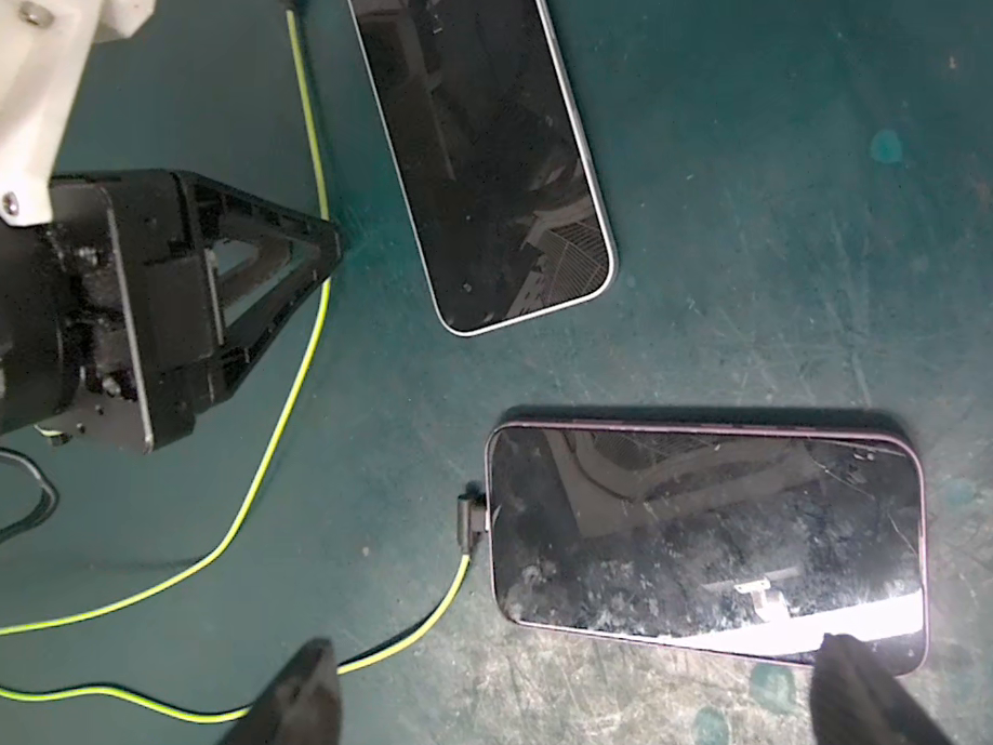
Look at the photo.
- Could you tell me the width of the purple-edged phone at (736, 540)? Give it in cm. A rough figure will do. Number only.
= 7
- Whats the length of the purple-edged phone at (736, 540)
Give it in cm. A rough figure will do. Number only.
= 15
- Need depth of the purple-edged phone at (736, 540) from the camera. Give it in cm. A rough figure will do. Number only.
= 25
